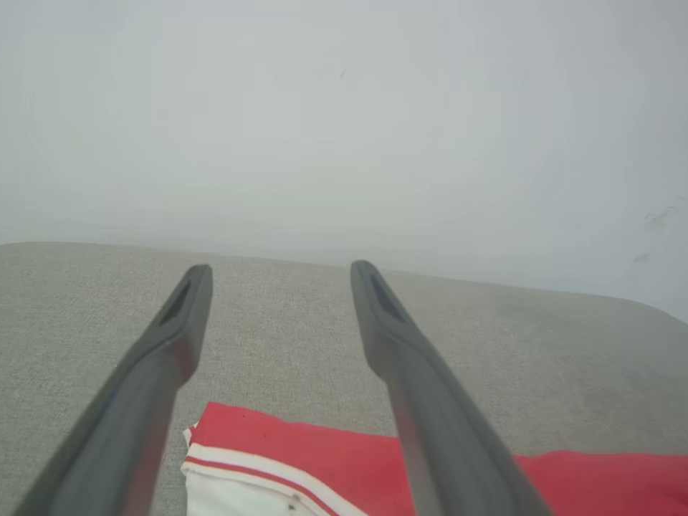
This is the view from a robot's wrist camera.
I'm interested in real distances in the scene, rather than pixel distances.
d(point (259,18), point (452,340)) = 51.9 centimeters
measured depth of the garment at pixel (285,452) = 24.2 centimeters
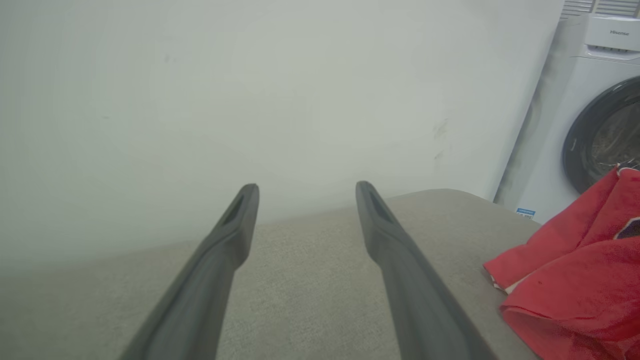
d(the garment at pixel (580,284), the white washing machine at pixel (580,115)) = 91.4 centimeters
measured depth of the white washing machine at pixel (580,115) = 79.7 centimeters
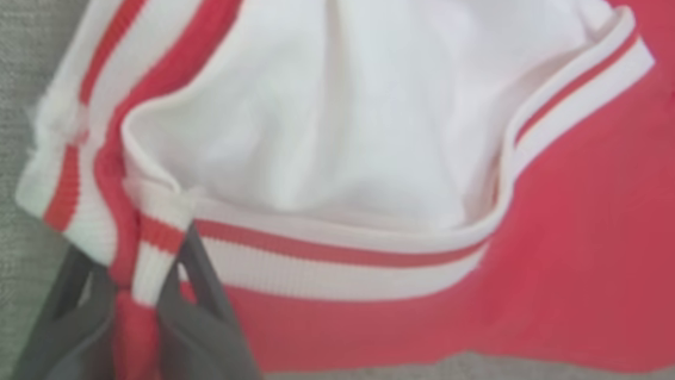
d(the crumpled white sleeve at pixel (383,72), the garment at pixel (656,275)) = 12.4 centimeters
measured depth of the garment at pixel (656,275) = 18.9 centimeters
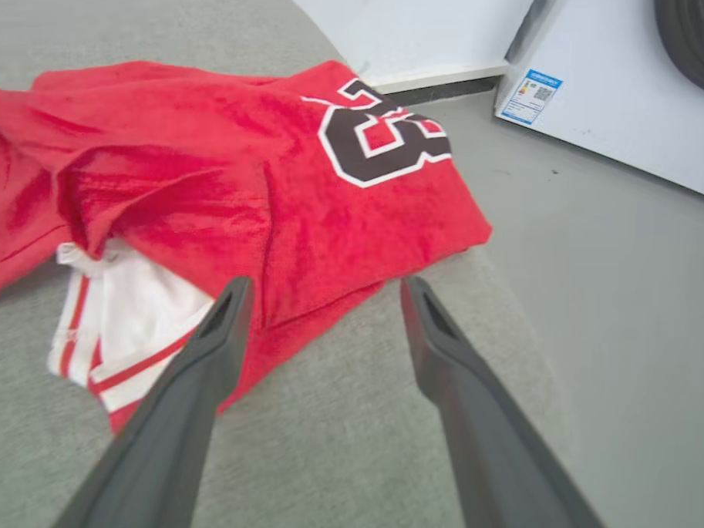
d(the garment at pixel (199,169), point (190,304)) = 5.9 centimeters
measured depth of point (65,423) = 12.8 centimeters
